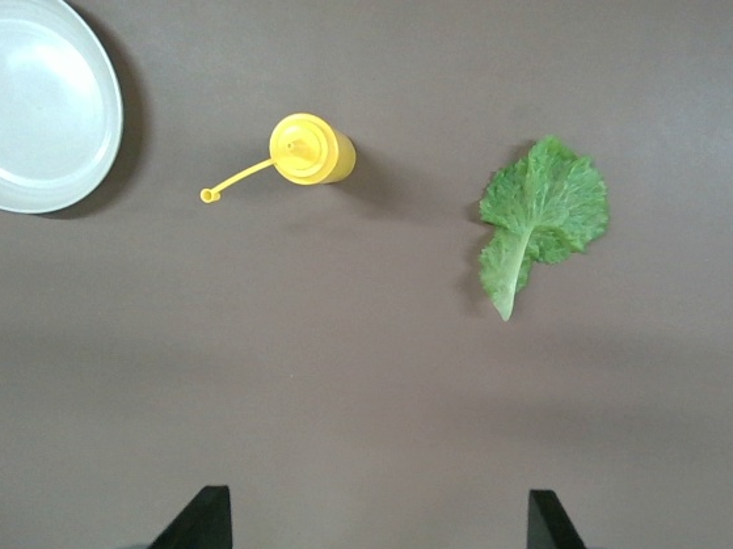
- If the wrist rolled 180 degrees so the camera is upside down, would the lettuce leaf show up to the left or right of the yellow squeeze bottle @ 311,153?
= left
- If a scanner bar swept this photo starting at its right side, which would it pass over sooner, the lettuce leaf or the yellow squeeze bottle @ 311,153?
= the lettuce leaf
